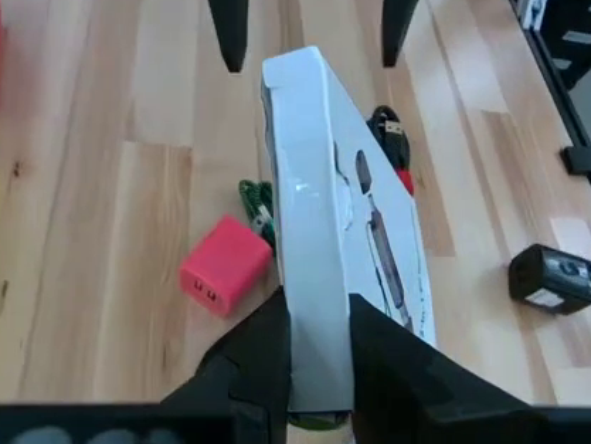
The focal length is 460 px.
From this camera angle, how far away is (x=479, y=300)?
302 millimetres

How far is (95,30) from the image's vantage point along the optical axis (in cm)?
33.7

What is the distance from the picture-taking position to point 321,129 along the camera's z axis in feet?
0.356

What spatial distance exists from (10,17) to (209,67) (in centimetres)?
14.4

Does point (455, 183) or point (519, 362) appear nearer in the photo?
point (519, 362)

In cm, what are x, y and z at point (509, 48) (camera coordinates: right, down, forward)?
(20.6, -16.6, 45.5)

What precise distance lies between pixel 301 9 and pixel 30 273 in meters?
0.309

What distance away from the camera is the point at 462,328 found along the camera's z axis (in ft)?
0.948

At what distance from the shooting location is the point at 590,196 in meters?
0.379

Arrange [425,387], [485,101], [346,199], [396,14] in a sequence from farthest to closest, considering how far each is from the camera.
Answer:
[485,101] > [396,14] > [346,199] > [425,387]

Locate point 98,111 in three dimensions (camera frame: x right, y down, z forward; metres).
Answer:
(-0.131, -0.073, 0.302)

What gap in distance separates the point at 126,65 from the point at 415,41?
25.4 cm

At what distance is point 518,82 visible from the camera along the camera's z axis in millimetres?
432

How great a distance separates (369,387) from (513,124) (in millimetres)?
381

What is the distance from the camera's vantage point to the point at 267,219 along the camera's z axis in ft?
0.886

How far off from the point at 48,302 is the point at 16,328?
19mm

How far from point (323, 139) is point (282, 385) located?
60mm

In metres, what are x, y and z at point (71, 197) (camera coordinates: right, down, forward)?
(-0.133, -0.014, 0.266)

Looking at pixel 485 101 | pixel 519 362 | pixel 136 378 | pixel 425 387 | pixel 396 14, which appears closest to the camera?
pixel 425 387

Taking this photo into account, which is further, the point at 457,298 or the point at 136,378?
the point at 457,298

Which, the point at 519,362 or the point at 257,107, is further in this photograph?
the point at 257,107

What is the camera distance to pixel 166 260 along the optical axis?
262mm

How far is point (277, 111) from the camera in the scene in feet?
0.364
